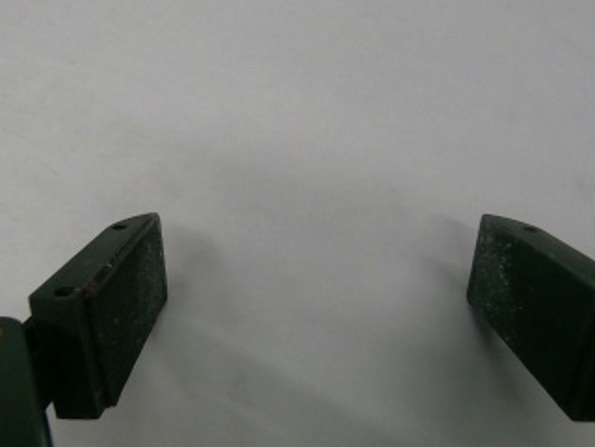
which one is more distant the point at (512, 243) or the point at (97, 179) -> the point at (97, 179)
Is it the point at (160, 269) or the point at (272, 166) that's closer to the camera? -> I'd say the point at (160, 269).
Of the point at (149, 30) and the point at (56, 207), is the latter farther from the camera? -> no
How far away does the point at (220, 170) sit from the point where this was shot? No need to be exact. -> About 15 centimetres.
Estimate the true distance between the point at (220, 170) and the point at (56, 207). No need to be exact. -> Estimated: 6 centimetres.
